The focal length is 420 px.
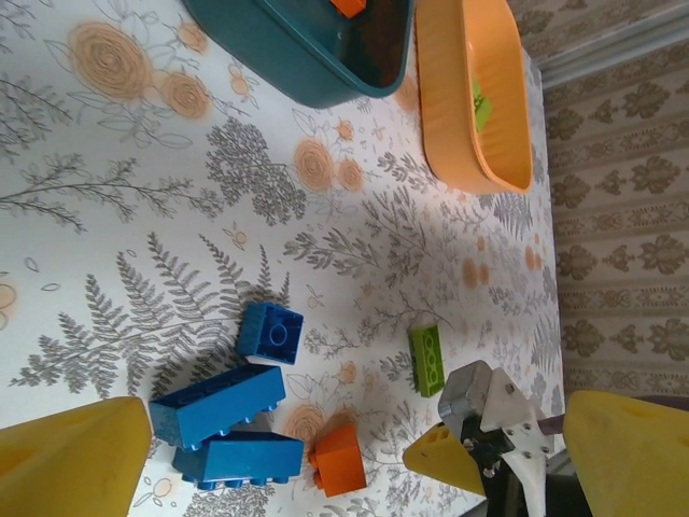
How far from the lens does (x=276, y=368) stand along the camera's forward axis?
0.779 feet

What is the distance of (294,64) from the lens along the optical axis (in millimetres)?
260

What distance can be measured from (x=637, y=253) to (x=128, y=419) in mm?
842

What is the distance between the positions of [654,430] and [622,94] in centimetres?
90.5

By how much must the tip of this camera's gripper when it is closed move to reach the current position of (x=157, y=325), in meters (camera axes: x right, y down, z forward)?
(-0.103, 0.001, 0.128)

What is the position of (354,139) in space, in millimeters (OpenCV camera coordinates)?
(6, -104, 364)

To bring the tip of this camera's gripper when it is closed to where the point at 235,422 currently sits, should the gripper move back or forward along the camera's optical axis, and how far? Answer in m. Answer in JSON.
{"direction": "forward", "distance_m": 0.122}

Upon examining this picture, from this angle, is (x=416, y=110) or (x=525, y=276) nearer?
(x=416, y=110)

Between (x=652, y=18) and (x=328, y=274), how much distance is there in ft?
2.64

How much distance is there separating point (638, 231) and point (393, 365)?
1.990 feet

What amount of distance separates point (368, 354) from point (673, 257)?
0.63m

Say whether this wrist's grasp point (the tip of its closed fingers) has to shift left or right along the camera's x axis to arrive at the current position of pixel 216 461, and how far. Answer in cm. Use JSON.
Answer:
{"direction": "left", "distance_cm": 6.7}

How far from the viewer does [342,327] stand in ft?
1.07

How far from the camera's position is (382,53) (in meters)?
0.33

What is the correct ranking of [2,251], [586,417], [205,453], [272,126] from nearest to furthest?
[586,417] < [2,251] < [205,453] < [272,126]

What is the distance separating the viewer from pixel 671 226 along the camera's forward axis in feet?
2.28

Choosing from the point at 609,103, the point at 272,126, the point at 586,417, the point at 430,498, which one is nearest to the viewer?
the point at 586,417

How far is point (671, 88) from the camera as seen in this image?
723mm

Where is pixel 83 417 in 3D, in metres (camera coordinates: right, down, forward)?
(-0.051, 0.031, 0.080)

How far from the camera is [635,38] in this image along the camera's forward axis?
0.75 meters

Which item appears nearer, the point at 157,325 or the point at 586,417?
the point at 586,417

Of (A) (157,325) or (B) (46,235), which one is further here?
(A) (157,325)

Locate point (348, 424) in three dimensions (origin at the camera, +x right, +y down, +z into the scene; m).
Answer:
(0.000, 0.124, 0.314)

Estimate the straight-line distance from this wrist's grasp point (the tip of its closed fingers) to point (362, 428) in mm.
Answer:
259

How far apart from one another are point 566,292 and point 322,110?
0.66 metres

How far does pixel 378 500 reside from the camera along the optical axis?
337mm

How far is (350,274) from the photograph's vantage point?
34.1 cm
